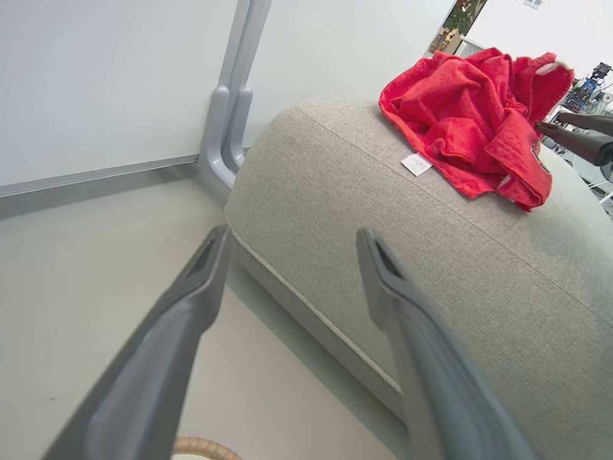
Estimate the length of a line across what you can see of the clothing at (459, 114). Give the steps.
Real span ≈ 17.9 cm
Edges: (379, 98), (533, 130)
Apparent span = sqrt((533 - 379)^2 + (130 - 98)^2) = 157 px
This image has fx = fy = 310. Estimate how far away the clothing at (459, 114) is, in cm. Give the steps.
Depth = focal length * real span / apparent span = 310 * 17.9 / 157 = 35.3 cm
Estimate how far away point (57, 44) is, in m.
0.38
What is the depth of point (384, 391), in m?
0.41
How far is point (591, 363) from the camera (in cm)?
27.3
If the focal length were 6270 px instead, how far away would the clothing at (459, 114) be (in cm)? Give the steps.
Depth = focal length * real span / apparent span = 6270 * 17.9 / 157 = 714.9 cm
